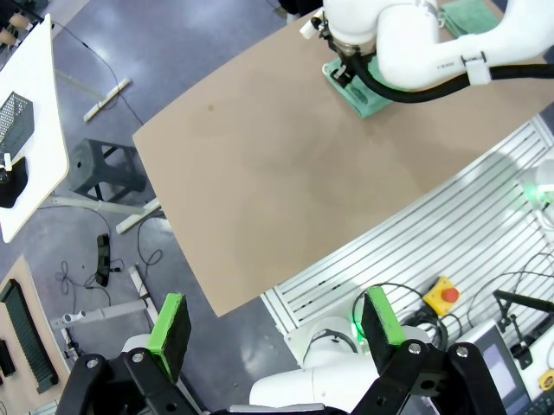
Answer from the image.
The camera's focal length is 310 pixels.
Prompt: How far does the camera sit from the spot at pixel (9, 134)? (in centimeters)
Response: 96.0

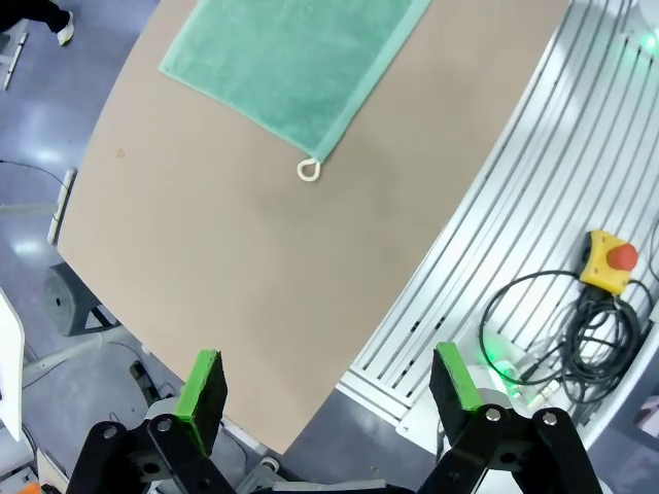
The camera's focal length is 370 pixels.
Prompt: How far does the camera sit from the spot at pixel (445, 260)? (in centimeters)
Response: 56.2

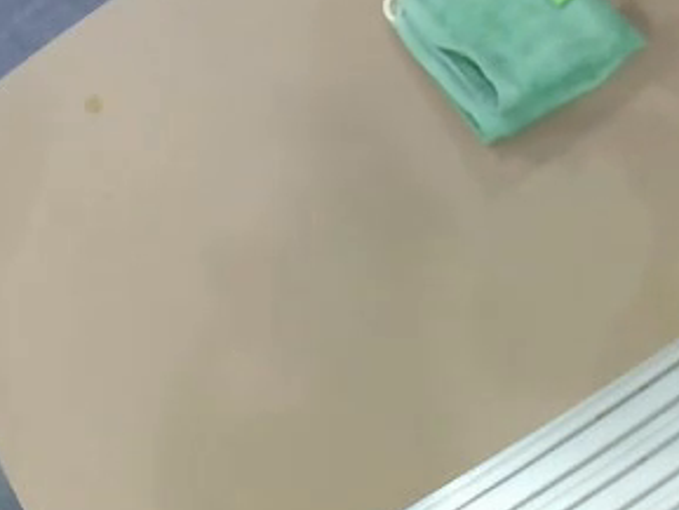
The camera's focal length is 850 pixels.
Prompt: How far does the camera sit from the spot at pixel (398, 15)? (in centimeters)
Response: 79.1

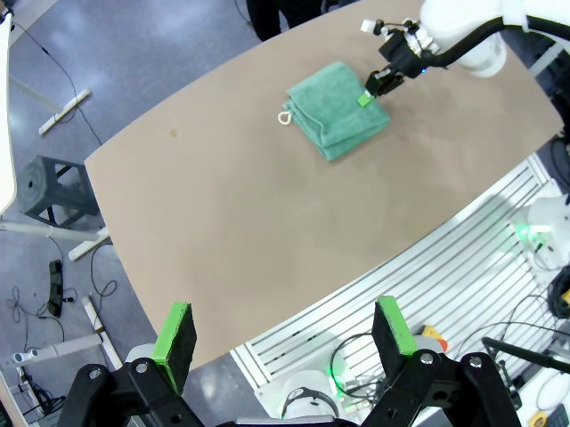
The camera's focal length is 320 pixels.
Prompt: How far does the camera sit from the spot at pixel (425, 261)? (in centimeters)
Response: 76.2

